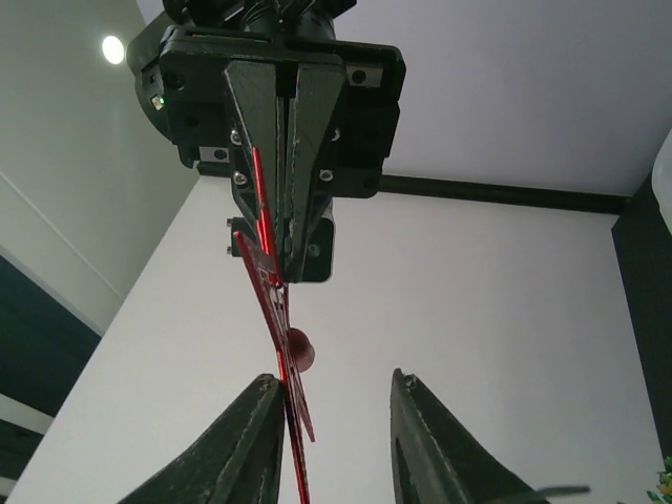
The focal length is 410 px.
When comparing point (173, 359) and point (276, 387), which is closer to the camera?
point (276, 387)

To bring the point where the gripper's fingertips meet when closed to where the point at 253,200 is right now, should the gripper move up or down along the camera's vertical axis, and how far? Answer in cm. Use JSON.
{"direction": "up", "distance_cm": 5.6}

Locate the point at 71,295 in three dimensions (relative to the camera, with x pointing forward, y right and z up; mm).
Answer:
(1655, -1072, -168)

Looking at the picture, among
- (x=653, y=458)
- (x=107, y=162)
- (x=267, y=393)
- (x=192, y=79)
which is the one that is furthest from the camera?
(x=107, y=162)

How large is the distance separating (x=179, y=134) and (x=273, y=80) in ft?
0.213

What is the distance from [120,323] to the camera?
752 mm

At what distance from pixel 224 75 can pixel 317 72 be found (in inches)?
1.33

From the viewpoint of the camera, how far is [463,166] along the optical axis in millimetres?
868

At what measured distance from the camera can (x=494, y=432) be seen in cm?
61.9

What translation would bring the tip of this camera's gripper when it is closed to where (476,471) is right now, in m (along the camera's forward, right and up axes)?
(-0.041, 0.018, 0.004)

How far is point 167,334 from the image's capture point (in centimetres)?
73.4

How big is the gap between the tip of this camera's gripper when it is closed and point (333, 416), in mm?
592

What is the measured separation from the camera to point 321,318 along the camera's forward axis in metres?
0.751

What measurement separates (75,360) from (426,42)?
2114mm

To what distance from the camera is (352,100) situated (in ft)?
0.613

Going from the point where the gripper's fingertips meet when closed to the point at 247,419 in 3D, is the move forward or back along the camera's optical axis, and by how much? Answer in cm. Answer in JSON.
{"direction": "back", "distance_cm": 2.6}

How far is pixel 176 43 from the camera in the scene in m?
0.154

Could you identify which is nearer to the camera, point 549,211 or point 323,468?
point 323,468

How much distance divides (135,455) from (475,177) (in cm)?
80.4

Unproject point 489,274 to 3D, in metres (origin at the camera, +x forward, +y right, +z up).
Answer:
(0.786, 0.290, -0.039)

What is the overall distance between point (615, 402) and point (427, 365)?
11.35 inches

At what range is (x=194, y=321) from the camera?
0.747 m

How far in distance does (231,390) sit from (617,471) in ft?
1.907

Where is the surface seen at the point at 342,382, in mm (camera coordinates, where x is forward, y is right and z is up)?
(677, 9, -211)

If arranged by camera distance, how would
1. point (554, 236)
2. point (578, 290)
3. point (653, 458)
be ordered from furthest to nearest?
1. point (554, 236)
2. point (578, 290)
3. point (653, 458)

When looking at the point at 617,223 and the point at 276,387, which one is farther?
the point at 617,223

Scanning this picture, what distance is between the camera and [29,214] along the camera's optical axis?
1342mm
